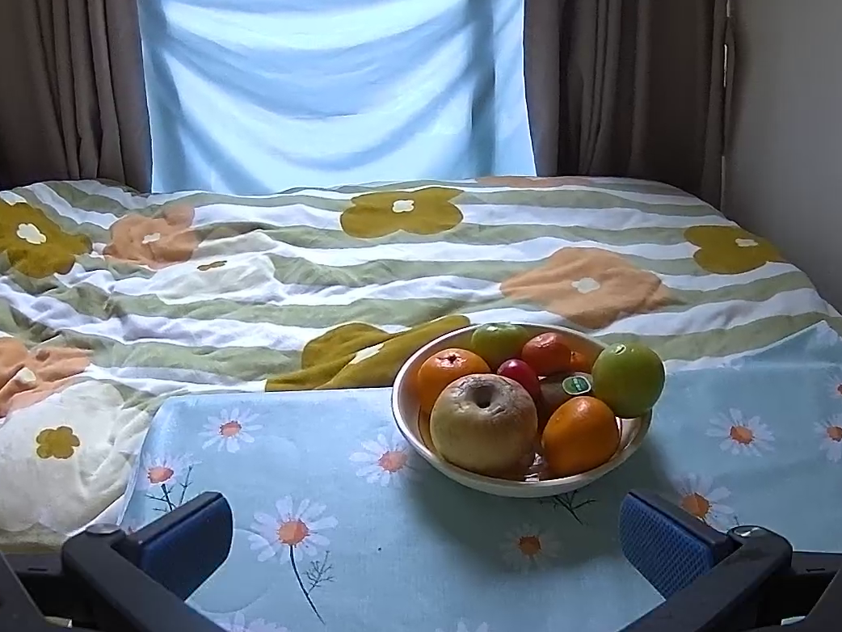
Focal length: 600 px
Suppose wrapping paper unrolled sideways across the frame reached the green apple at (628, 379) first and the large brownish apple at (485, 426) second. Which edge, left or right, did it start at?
right
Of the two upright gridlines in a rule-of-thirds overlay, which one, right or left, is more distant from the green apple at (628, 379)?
left
